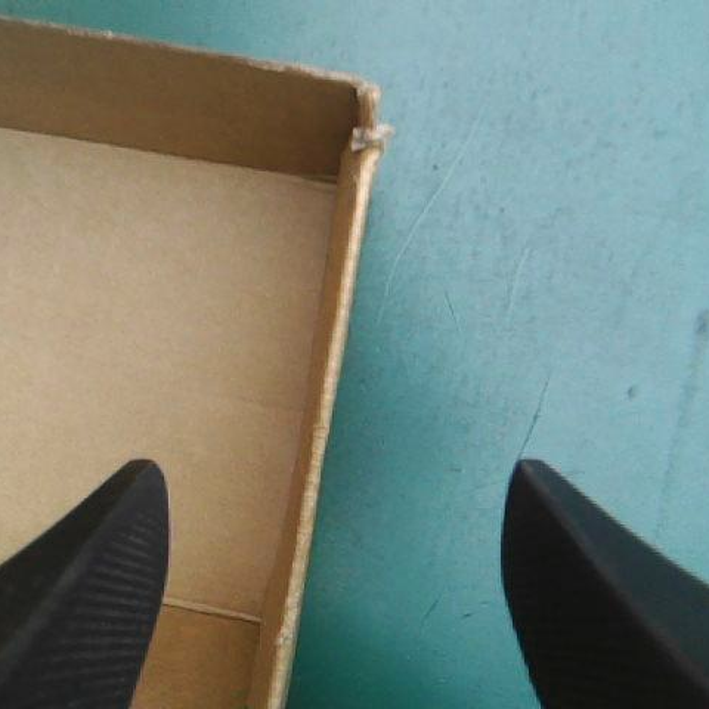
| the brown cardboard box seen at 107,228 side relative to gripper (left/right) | Left |
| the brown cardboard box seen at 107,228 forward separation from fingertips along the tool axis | 7.0 in |
